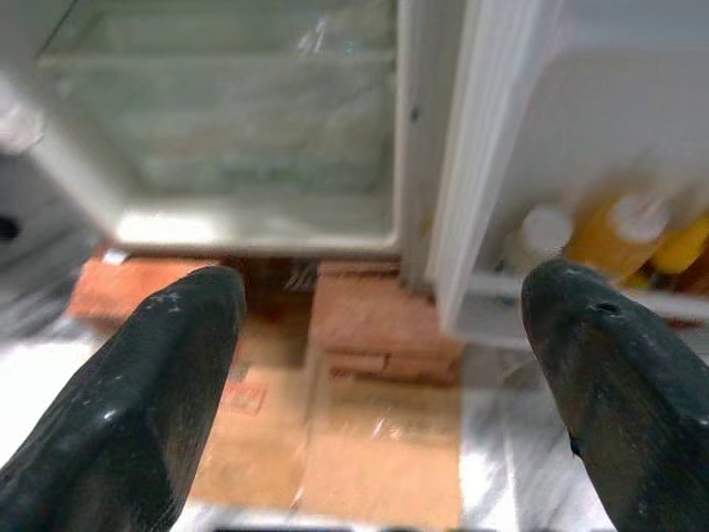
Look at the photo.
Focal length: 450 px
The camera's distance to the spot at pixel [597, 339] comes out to 71 millimeters.
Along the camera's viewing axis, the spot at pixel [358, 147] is 544 millimeters out.
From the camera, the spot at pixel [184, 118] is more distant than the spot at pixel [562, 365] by 434 millimeters.
